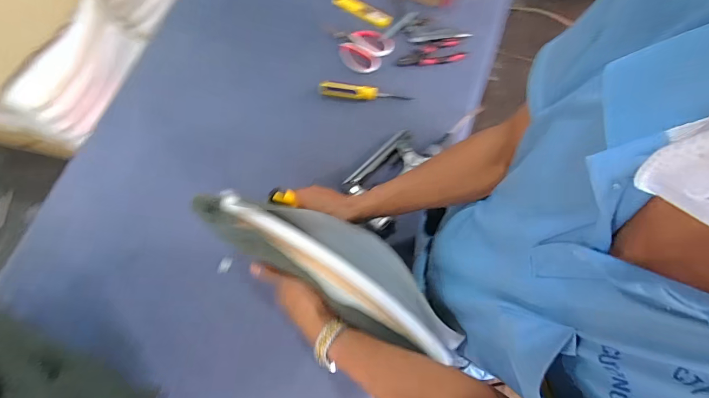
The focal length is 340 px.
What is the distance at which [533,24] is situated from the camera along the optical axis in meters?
1.600

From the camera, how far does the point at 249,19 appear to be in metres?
0.772

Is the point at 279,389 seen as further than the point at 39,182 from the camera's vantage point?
No

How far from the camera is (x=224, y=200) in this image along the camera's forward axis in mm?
432

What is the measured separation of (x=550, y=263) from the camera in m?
0.257

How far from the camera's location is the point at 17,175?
1.312 m

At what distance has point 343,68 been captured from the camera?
765 millimetres

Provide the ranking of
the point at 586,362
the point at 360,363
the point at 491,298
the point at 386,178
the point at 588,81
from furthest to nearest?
the point at 386,178 → the point at 360,363 → the point at 491,298 → the point at 588,81 → the point at 586,362

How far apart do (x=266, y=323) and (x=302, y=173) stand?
0.364 m

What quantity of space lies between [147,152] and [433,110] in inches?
26.52

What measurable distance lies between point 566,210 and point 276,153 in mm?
715

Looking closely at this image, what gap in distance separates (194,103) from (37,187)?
3.531 ft

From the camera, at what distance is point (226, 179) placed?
86.2 cm

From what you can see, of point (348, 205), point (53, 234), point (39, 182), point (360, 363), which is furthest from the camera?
point (39, 182)

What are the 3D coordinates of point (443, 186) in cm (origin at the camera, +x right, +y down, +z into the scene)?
(11.8, -1.6, 45.2)

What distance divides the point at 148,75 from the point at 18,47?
1130 mm

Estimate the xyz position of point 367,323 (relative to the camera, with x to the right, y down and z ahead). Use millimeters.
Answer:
(16, 153, 419)

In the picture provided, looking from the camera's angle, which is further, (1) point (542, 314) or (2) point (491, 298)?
(2) point (491, 298)

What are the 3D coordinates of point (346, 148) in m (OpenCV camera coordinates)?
(-0.019, -0.121, 0.817)

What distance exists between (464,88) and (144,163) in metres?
0.758

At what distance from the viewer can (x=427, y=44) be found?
764 mm

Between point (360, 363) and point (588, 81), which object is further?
point (360, 363)

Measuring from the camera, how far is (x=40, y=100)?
1.162m
